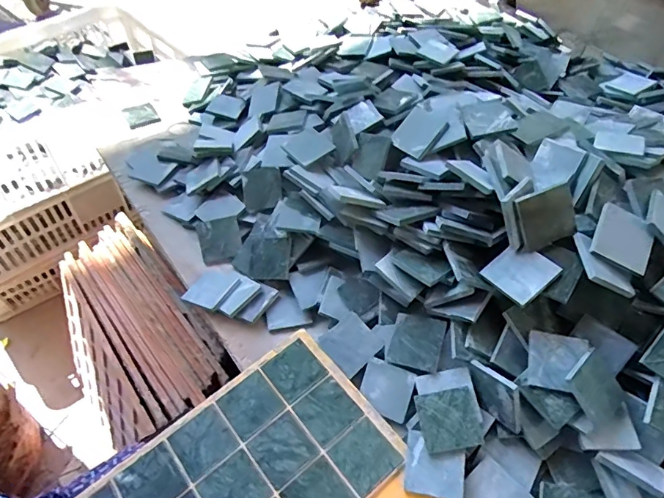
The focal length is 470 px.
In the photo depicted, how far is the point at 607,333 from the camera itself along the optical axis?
415mm

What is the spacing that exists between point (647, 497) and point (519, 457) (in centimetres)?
9.9

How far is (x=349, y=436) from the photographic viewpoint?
17.17 inches

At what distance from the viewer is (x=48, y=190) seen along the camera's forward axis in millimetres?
802

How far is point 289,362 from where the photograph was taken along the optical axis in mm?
478

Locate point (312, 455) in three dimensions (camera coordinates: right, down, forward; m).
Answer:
(-0.018, 0.190, 0.427)

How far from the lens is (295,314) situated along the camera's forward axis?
1.718 ft

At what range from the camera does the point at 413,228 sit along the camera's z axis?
0.451 metres

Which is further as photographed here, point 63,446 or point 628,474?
point 63,446

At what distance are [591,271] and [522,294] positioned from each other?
0.058 m

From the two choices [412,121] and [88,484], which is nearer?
[88,484]

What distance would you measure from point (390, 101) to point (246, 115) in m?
0.207

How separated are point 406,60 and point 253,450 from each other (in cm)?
58.4

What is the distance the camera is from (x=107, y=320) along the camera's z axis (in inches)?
25.87

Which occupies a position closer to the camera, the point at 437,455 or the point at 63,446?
the point at 437,455

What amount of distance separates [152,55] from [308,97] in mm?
559

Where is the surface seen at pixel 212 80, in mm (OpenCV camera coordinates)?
(-188, -265, 732)

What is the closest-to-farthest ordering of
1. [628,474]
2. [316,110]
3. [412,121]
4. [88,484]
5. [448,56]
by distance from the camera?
[628,474] < [88,484] < [412,121] < [316,110] < [448,56]

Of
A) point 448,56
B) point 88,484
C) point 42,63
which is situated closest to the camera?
point 88,484

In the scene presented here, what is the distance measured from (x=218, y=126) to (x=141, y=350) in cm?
33.8

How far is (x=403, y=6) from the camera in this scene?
0.837m

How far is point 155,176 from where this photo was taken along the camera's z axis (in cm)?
62.3

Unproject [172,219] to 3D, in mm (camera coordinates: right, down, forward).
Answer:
(-204, -38, 597)
